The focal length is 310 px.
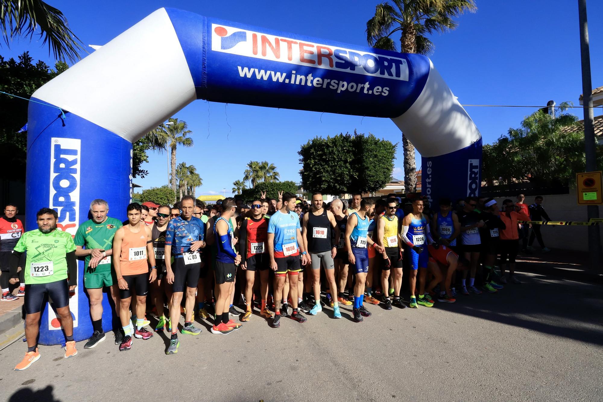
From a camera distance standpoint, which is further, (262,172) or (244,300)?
(262,172)

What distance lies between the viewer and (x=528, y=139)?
1027 cm

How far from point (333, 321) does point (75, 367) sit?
3209 millimetres

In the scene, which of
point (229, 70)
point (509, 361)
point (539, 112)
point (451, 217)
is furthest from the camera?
point (539, 112)

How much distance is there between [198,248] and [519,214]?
6999 mm

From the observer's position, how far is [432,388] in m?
2.94

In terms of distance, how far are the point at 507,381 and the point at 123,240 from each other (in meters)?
4.53

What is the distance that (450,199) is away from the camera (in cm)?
660

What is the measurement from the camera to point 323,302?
5.60m

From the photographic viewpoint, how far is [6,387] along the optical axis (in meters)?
3.09

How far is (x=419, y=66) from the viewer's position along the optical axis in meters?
5.98

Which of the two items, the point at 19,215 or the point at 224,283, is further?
the point at 19,215

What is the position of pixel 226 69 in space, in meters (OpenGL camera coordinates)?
(-1.15, 2.01, -4.82)

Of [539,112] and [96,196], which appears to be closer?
[96,196]

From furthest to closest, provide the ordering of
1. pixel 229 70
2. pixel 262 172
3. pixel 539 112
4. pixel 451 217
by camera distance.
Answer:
pixel 262 172 > pixel 539 112 > pixel 451 217 > pixel 229 70

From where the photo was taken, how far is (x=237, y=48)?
15.8 ft

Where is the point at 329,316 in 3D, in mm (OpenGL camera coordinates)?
(444, -1805, -4906)

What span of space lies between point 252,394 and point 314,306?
235 cm

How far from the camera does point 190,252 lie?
4234mm

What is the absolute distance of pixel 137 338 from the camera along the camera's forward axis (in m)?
4.22

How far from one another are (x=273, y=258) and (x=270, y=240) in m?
0.27

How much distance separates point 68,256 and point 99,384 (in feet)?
5.10

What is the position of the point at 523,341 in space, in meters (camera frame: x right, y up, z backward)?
(2.73, -1.73, -3.86)
